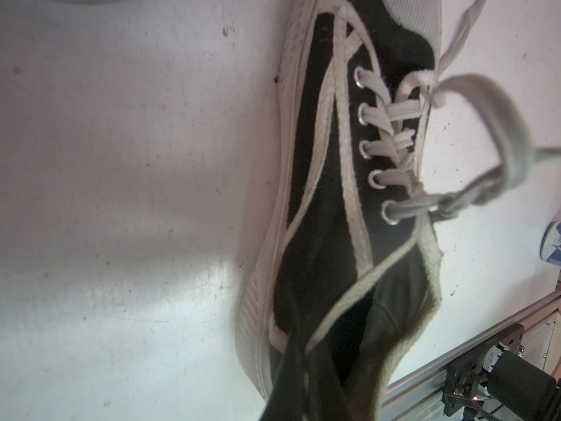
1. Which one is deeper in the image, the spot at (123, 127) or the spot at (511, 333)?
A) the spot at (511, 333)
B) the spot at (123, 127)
A
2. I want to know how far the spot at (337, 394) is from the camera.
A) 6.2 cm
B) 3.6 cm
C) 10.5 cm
A
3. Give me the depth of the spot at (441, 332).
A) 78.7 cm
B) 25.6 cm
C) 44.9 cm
B
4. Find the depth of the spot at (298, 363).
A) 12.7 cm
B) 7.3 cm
B
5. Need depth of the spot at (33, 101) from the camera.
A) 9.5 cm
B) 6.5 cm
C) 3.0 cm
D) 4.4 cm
A
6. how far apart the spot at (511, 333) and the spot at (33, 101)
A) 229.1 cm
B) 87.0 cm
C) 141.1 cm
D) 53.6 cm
D
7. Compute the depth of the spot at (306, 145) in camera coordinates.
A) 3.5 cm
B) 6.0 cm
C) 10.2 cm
C
